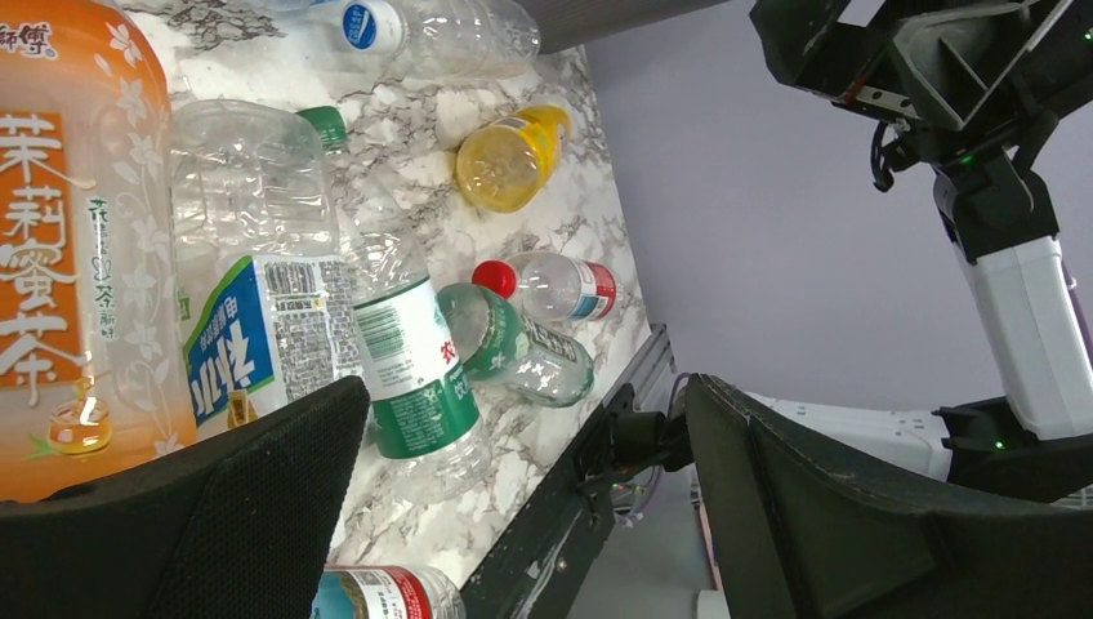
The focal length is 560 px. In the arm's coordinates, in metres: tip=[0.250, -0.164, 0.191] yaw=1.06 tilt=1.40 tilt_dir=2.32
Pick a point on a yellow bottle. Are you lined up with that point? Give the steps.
Yellow bottle: pixel (511, 154)
Where the gripper would land if lowered vertically: (242, 420)
Offset right in the image ≈ 0.183 m
Offset up in the image ≈ 0.231 m
Image right, in the arm's axes = (cos(yaw), sin(yaw)) = (cos(1.06), sin(1.06)) = (0.489, 0.872)
Image up, in the arm's axes = (-sin(yaw), cos(yaw)) = (-0.872, 0.489)
Move = offset right · image right + offset up · image up = 0.183 · (0.489, 0.872) + 0.231 · (-0.872, 0.489) = (-0.112, 0.273) m
Target = tip + move = (0.250, -0.164) + (-0.112, 0.273) = (0.138, 0.109) m
Distance to move = √((-0.112)² + 0.273²) = 0.295 m
Lined up (within 0.02 m)? 0.295 ≥ 0.02, so no
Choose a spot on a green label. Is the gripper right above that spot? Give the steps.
Green label: pixel (423, 418)
Where the gripper would land if lowered vertically: (242, 420)
Offset right in the image ≈ 0.111 m
Offset up in the image ≈ 0.016 m
Image right, in the arm's axes = (cos(yaw), sin(yaw)) = (cos(1.06), sin(1.06)) = (0.489, 0.872)
Image up, in the arm's axes = (-sin(yaw), cos(yaw)) = (-0.872, 0.489)
Move = offset right · image right + offset up · image up = 0.111 · (0.489, 0.872) + 0.016 · (-0.872, 0.489) = (0.040, 0.105) m
Target = tip + move = (0.250, -0.164) + (0.040, 0.105) = (0.290, -0.059) m
Distance to move = √(0.040² + 0.105²) = 0.112 m
Lined up (within 0.02 m)? 0.112 ≥ 0.02, so no
